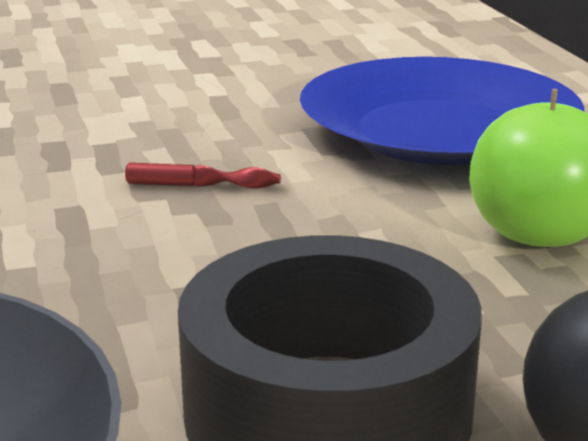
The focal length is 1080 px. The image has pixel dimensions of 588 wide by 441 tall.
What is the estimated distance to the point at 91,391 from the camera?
358 millimetres

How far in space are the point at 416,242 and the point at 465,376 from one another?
17.6 cm

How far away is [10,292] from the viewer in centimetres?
49.7

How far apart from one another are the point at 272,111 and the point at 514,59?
0.21 meters

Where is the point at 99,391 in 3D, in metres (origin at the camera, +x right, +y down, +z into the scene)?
(-0.063, 0.056, 0.353)

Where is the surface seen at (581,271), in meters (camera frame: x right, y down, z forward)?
(0.138, 0.024, 0.513)

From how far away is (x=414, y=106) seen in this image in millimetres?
709

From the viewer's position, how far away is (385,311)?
42.9cm

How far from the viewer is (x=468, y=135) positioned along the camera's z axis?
2.172ft

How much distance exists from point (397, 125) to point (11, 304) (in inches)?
13.42

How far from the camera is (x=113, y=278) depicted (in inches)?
20.01

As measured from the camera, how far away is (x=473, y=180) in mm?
527

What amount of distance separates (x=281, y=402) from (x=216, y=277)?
0.249 feet

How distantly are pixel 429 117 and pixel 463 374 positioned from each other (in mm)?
344

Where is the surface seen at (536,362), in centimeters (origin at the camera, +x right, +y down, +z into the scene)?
(8.2, 4.8, 36.4)

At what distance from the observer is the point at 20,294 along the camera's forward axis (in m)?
0.49

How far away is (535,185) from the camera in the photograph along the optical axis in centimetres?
49.8
